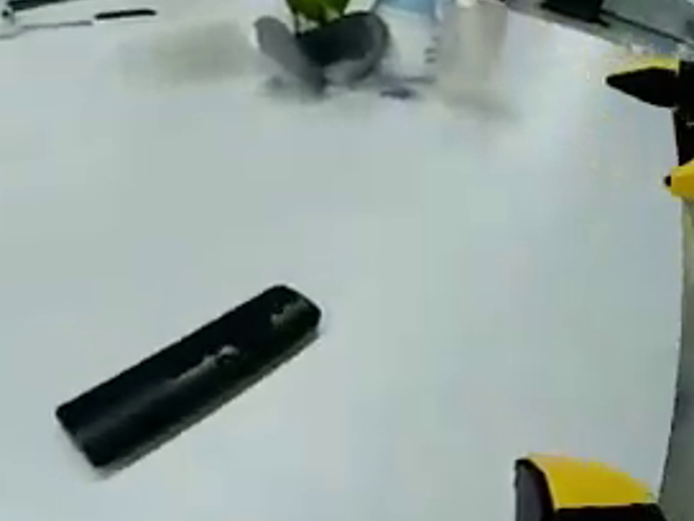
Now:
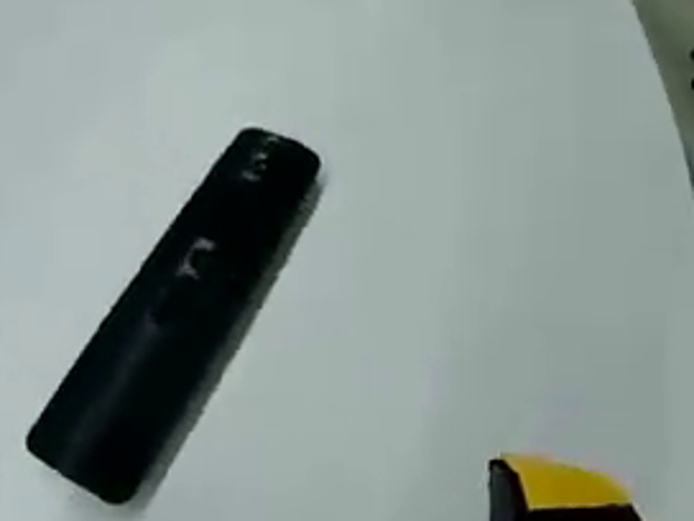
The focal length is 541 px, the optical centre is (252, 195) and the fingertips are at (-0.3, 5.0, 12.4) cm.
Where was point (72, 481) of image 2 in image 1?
[75, 445]
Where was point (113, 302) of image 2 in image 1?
[145, 357]
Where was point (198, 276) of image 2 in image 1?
[216, 367]
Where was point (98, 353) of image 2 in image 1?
[123, 382]
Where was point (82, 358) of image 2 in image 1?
[113, 380]
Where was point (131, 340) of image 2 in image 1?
[148, 384]
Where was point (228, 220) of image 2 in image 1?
[245, 338]
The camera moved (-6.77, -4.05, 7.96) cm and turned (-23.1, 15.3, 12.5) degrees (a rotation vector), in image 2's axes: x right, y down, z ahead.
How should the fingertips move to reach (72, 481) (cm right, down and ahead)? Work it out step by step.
Same point in image 1: (75, 445)
Lens distortion: large, but it has little effect on this depth
Without the rotation = (75, 445) rotated by (23.1, -15.3, -12.5) degrees = (-35, 272)
Disparity in y = 272 − 481 = -209 px
Pixels from centre = 272 − 195 = 77 px
Depth = (focal length × move down − pixels from centre × move ahead) ÷ disparity = (541 × (-4.05) − 77 × 7.96) ÷ (-209) = (-2191.05 − 612.92) ÷ (-209) = -2803.97 ÷ (-209) = 13.4 cm
Right of the camera ≈ -5.2 cm
Down from the camera ≈ 8.2 cm
Offset = (right, down, depth) − fingertips = (-5.2, 8.2, 13.4) − (-0.3, 5.0, 12.4) = (-4.9, 3.2, 1.0) cm
Between the fingers? no
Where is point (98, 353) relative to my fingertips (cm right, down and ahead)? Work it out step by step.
Same point in image 1: (123, 382)
Lens distortion: large, but it has little effect on this depth
Without the rotation = (123, 382) rotated by (23.1, -15.3, -12.5) degrees = (-7, 204)
Disparity in y = 204 − 353 = -149 px
Pixels from centre = 204 − 195 = 9 px
Depth = (focal length × move down − pixels from centre × move ahead) ÷ disparity = (541 × (-4.05) − 9 × 7.96) ÷ (-149) = (-2191.05 − 71.64) ÷ (-149) = -2262.69 ÷ (-149) = 15.2 cm
Right of the camera ≈ -4.6 cm
Down from the camera ≈ 4.7 cm
Offset = (right, down, depth) − fingertips = (-4.6, 4.7, 15.2) − (-0.3, 5.0, 12.4) = (-4.3, -0.3, 2.8) cm
Between the fingers? no
